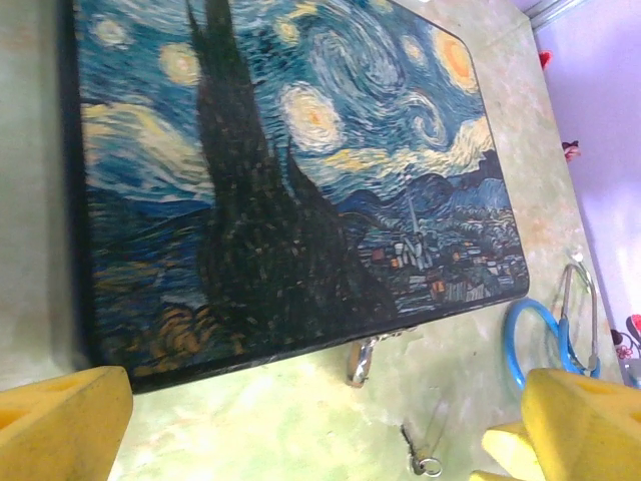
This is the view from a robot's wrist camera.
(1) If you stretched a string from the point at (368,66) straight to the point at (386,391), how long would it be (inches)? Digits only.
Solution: 7.9
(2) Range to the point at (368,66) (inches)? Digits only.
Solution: 7.5
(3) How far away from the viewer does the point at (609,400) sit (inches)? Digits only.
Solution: 2.9
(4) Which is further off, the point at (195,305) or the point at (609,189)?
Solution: point at (609,189)
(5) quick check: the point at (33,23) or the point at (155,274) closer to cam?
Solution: point at (155,274)
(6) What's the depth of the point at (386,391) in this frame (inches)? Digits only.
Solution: 10.4
